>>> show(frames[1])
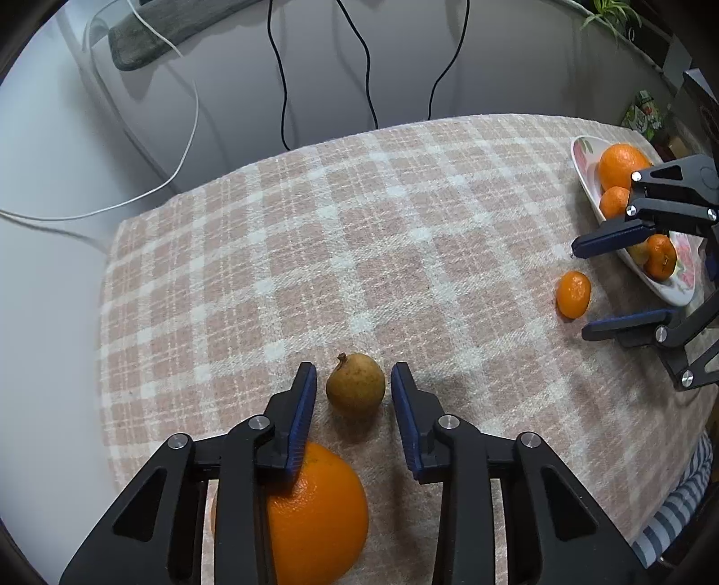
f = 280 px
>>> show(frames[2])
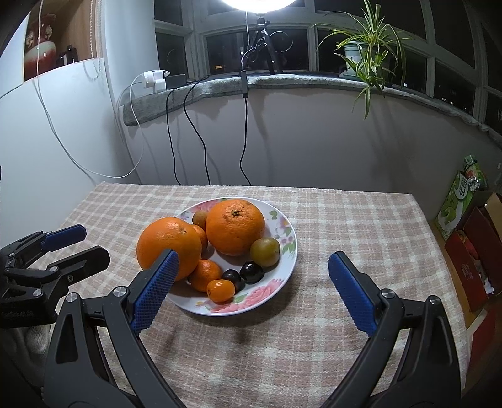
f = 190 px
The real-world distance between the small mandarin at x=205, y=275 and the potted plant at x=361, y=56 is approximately 45.1cm.
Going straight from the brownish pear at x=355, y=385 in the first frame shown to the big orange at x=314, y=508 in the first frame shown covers 5.5cm.
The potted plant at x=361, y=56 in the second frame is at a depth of 26.0cm.
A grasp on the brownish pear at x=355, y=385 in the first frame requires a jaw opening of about 2.6cm.
